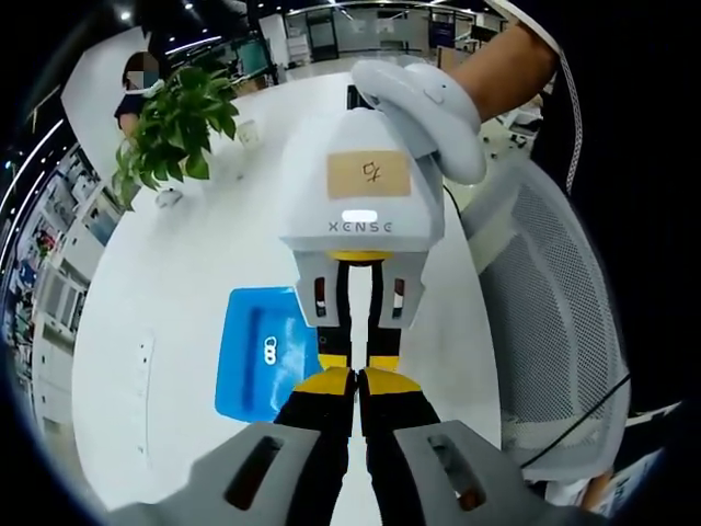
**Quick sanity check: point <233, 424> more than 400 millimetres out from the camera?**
Nope.

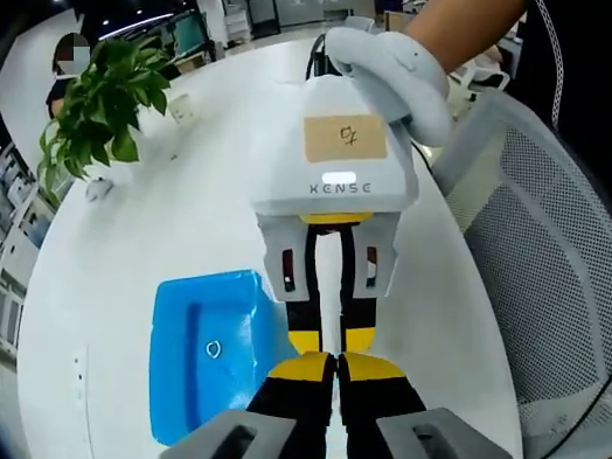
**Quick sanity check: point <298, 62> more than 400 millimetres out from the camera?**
Yep.

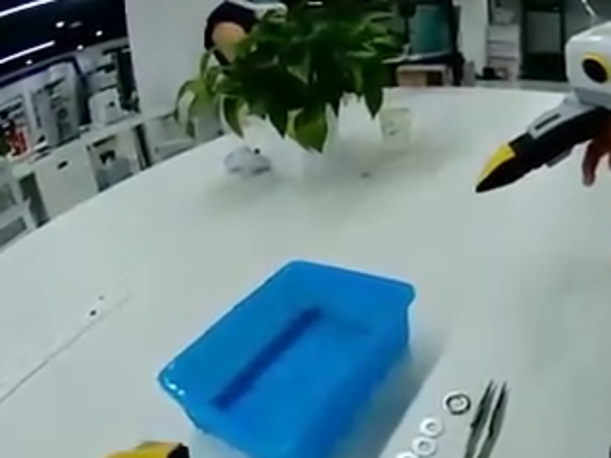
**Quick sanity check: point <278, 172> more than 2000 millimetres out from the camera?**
Nope.

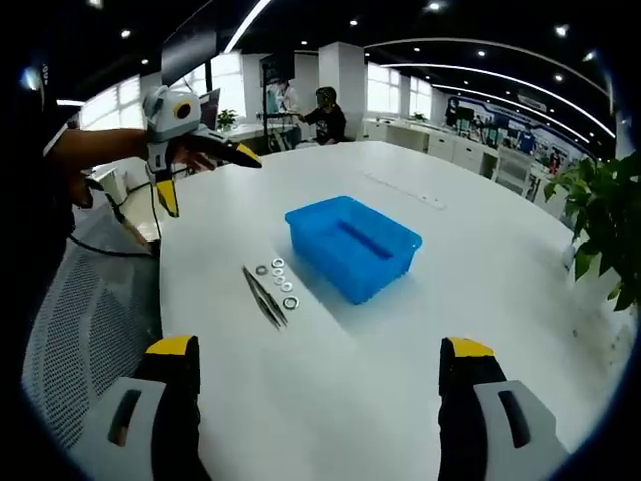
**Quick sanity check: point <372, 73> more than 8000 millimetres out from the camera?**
Nope.

